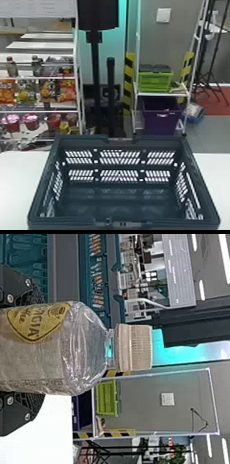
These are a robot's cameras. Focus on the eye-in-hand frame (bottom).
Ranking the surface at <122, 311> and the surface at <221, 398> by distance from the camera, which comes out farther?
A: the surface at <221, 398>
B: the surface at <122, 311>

A

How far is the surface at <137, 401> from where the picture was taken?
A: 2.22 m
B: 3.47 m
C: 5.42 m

A

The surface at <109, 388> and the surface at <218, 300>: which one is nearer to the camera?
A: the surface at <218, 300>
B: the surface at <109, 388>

A

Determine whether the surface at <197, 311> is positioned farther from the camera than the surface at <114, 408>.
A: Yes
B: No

B

